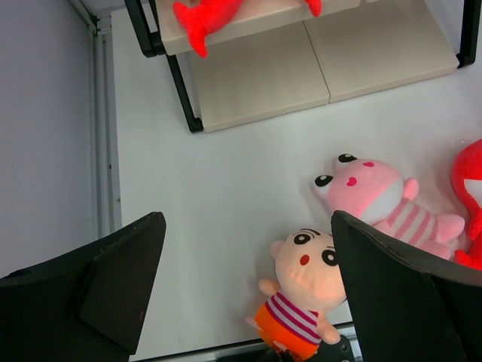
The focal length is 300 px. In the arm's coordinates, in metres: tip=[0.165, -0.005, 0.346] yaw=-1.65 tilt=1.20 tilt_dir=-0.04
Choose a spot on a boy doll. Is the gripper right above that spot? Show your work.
Boy doll: pixel (305, 280)
Where the gripper would land: (270, 262)
Error right in the picture ≈ 0.045 m
Error up in the picture ≈ -0.028 m
Picture right, in the arm's axes = (cos(yaw), sin(yaw)) = (cos(-1.65), sin(-1.65)) = (-0.079, -0.997)
Picture up, in the arm's axes = (-sin(yaw), cos(yaw)) = (0.997, -0.079)
Move = error right × picture right + error up × picture up = 0.045 × (-0.079, -0.997) + (-0.028) × (0.997, -0.079) = (-0.031, -0.043) m
New position = tip + move = (0.165, -0.005) + (-0.031, -0.043) = (0.134, -0.048) m
Distance to move = √((-0.031)² + (-0.043)²) = 0.053 m
Lined up (within 0.02 m)? 0.053 ≥ 0.02, so no
